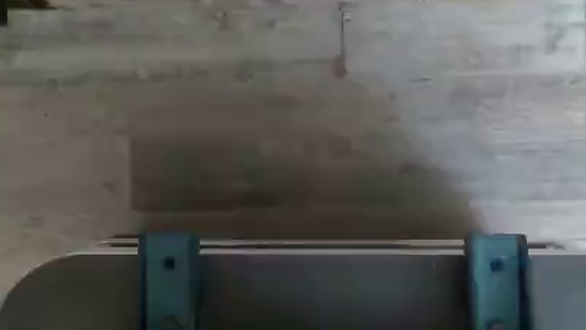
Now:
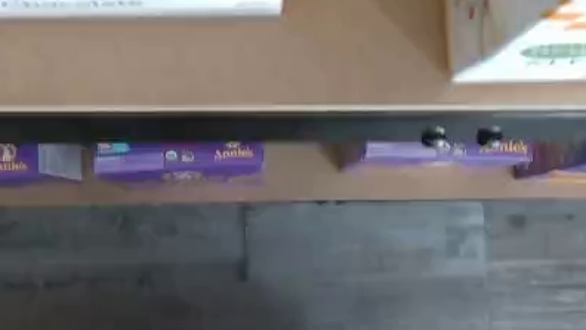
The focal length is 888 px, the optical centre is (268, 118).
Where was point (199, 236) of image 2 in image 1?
[297, 31]
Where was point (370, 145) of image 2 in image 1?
out of view
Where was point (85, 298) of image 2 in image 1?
[187, 90]
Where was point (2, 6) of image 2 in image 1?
out of view
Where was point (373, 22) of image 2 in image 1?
out of view
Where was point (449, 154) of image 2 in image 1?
out of view
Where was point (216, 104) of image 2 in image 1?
out of view
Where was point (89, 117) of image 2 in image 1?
out of view
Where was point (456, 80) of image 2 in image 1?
out of view
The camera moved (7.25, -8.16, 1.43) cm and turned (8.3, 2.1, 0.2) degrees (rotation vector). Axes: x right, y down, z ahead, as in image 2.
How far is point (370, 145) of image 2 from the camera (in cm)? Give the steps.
Match in image 1: out of view, so can't triangulate
Depth: about 72.1 cm
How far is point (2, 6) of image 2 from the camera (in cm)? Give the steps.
Match in image 1: out of view, so can't triangulate
Depth: about 25.8 cm
